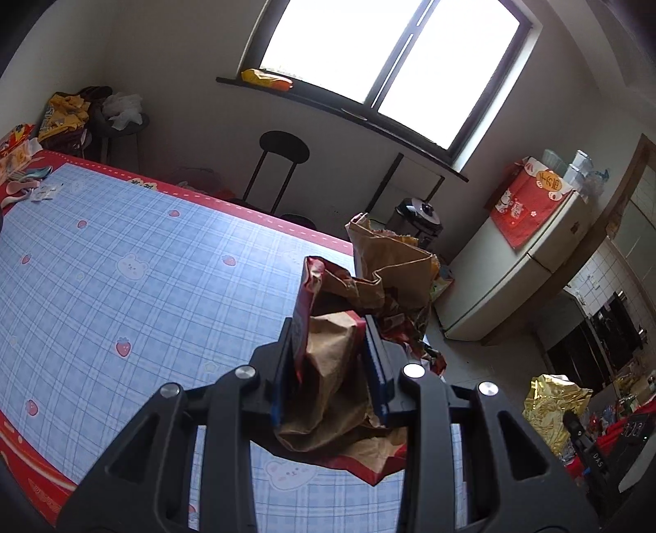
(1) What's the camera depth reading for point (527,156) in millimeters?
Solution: 1260 millimeters.
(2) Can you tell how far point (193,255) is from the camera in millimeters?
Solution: 418 millimeters.
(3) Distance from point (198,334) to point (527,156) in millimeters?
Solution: 2061 millimeters.
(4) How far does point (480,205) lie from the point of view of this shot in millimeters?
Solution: 1561 millimeters.
